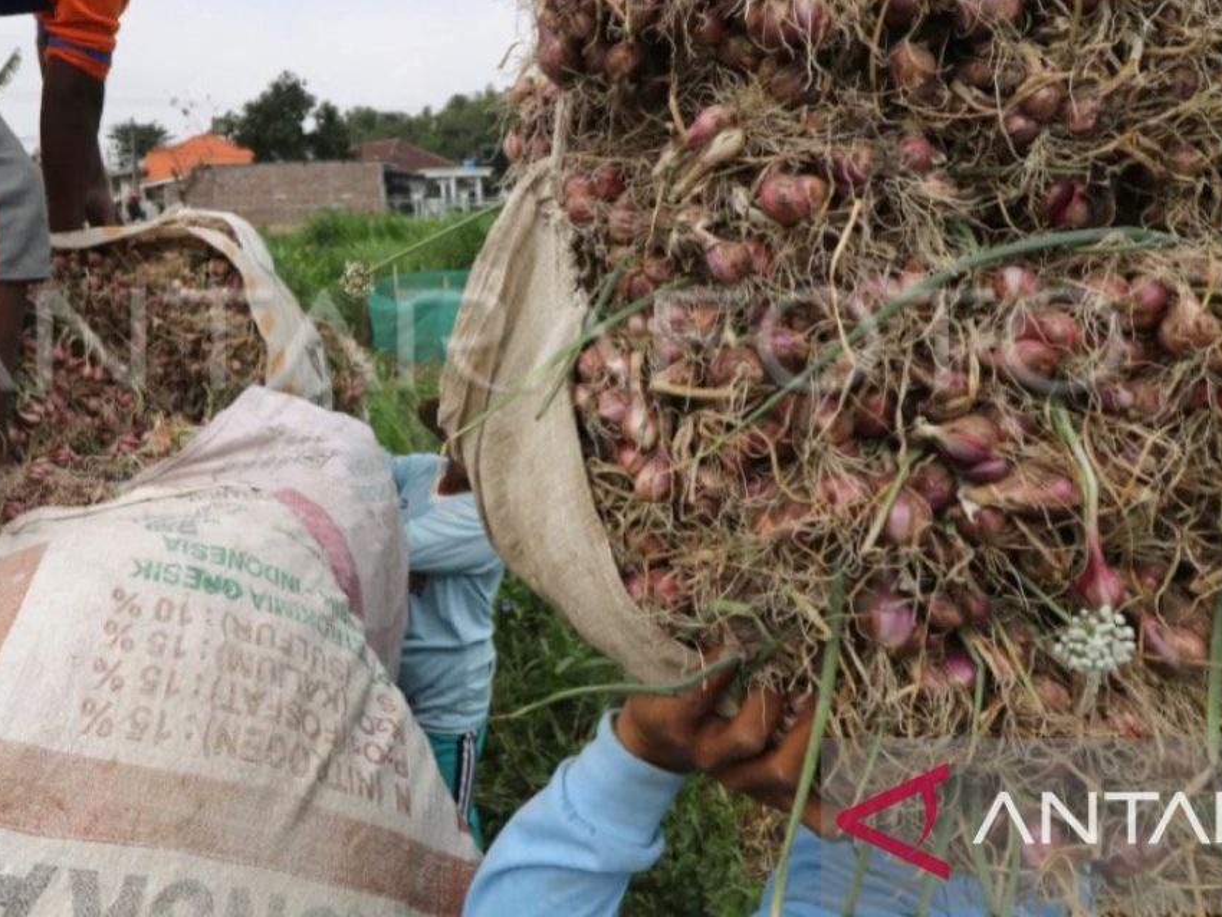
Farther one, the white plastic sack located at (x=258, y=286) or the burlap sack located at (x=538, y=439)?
The white plastic sack
